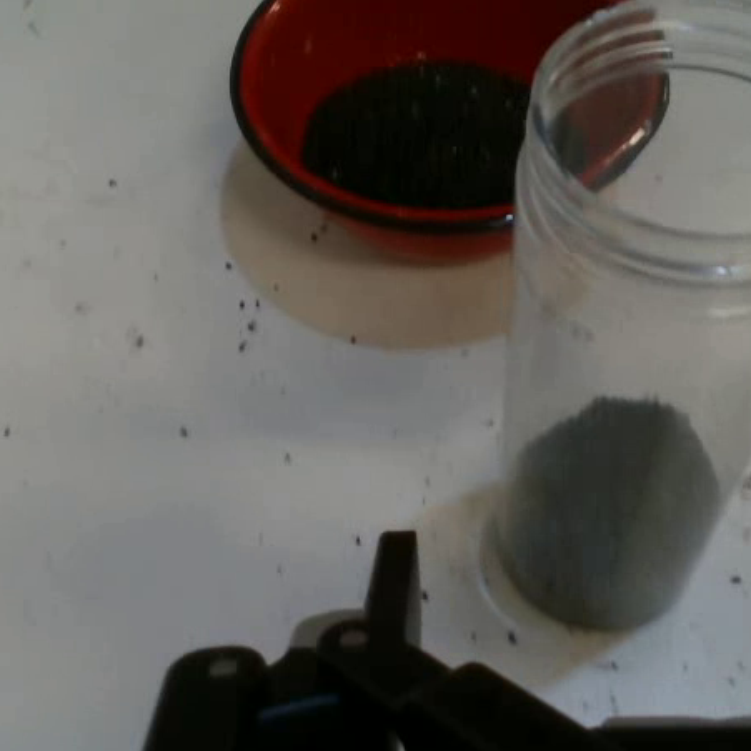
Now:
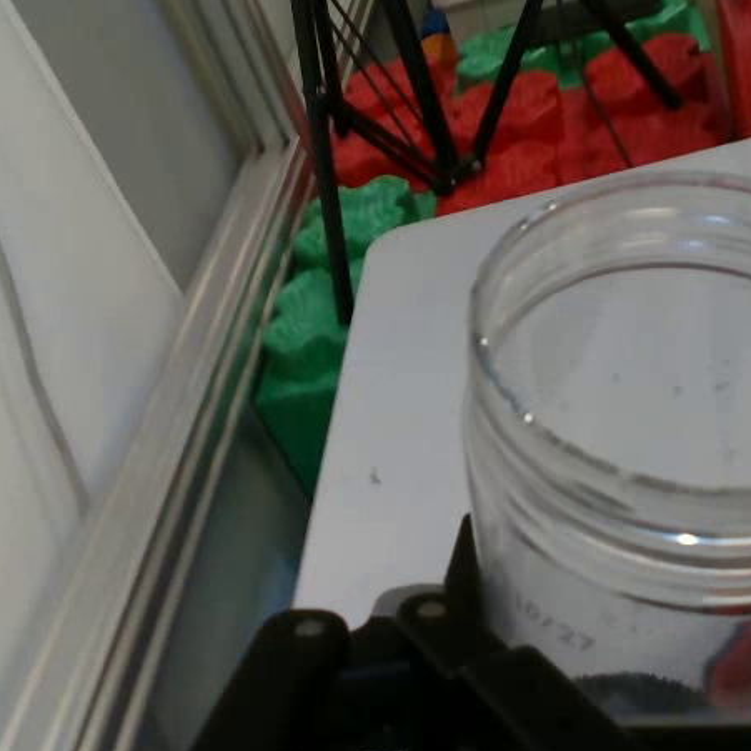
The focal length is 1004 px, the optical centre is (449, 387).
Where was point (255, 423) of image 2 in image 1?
out of view
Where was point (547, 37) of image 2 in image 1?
out of view
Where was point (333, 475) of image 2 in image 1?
out of view
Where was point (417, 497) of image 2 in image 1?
out of view
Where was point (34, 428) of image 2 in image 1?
out of view
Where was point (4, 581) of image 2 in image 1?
out of view
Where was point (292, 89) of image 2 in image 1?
out of view
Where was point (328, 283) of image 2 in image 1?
out of view
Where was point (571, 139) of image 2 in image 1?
out of view
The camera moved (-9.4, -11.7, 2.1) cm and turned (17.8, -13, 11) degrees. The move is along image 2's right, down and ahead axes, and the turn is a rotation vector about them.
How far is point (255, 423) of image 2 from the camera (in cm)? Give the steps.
Same point in image 1: out of view, so can't triangulate
Estimated depth ≈ 103.0 cm
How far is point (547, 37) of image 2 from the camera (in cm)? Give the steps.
Same point in image 1: out of view, so can't triangulate
Estimated depth ≈ 119.4 cm
